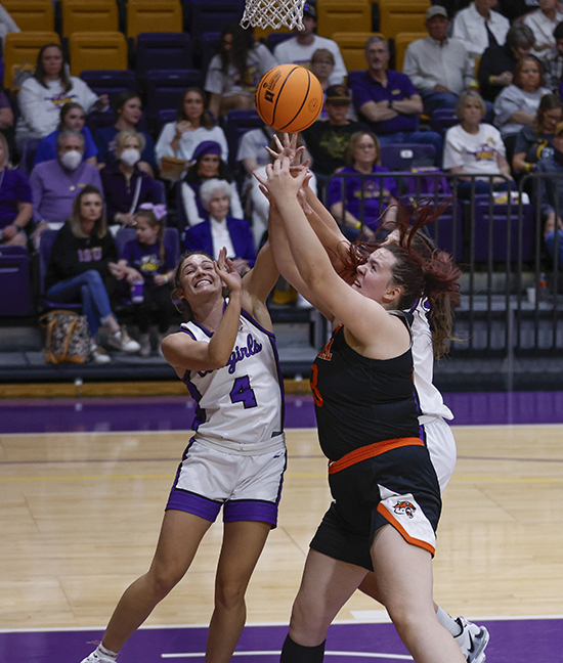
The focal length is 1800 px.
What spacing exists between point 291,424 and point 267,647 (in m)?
6.52

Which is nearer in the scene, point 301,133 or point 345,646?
point 345,646

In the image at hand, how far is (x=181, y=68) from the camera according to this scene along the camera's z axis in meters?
19.5

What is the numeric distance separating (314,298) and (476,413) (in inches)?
337

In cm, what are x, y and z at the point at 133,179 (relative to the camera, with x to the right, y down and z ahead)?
(-130, -134, 1590)

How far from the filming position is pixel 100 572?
8397 millimetres

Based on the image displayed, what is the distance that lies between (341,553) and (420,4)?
16419mm

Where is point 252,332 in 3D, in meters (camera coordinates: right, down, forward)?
(-0.10, 0.00, 6.43)

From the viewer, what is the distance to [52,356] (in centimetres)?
1480

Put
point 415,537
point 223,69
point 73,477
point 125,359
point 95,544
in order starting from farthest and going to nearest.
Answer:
point 223,69
point 125,359
point 73,477
point 95,544
point 415,537

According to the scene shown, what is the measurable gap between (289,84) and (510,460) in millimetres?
5905

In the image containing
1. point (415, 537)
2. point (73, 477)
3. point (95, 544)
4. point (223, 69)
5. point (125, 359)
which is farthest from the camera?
point (223, 69)

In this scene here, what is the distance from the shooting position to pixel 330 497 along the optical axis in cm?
1039

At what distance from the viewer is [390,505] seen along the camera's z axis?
5306 mm

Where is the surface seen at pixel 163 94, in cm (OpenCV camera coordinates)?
(-122, -244, 1861)

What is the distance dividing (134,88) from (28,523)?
31.3ft

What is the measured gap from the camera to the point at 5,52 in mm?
18861

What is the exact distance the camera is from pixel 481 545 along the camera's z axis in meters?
9.08

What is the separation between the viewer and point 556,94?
18.4 metres

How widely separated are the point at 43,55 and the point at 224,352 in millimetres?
11562

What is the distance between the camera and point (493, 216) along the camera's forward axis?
16.1 m

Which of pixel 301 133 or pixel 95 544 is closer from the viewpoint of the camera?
pixel 95 544

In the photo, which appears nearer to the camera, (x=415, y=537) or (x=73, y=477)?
(x=415, y=537)
